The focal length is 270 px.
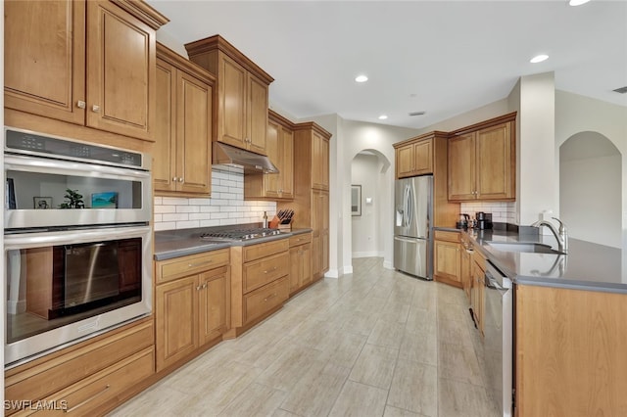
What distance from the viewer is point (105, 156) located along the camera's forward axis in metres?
1.56

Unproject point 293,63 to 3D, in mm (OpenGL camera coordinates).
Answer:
(-233, 1687, -3137)

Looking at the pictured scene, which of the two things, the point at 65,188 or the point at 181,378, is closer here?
the point at 65,188

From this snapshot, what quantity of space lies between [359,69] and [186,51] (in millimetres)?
1912

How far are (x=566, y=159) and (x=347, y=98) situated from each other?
4208 mm

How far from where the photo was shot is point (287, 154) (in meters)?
4.20

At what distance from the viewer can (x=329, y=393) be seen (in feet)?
6.11

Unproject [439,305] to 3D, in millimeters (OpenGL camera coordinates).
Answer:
(1632, -1263, -3506)

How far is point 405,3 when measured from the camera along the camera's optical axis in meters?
2.19

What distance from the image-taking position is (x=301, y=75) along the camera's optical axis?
3.45 meters

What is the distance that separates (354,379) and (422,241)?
129 inches

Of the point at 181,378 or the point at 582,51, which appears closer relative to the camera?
the point at 181,378

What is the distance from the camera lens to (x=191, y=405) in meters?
1.72

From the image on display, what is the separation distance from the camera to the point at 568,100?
155 inches

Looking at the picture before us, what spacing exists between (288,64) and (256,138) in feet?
3.13

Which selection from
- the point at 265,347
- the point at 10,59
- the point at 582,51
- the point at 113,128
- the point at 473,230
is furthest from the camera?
the point at 473,230

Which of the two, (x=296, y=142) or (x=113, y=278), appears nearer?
(x=113, y=278)

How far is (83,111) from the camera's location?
4.82 feet

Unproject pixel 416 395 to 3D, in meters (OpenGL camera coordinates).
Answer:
(0.70, -1.27, -1.83)

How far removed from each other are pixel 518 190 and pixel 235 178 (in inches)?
147

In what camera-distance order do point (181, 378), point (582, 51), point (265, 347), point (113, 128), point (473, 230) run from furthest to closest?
point (473, 230)
point (582, 51)
point (265, 347)
point (181, 378)
point (113, 128)

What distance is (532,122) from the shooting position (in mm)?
3447

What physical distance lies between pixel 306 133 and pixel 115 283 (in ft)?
10.8
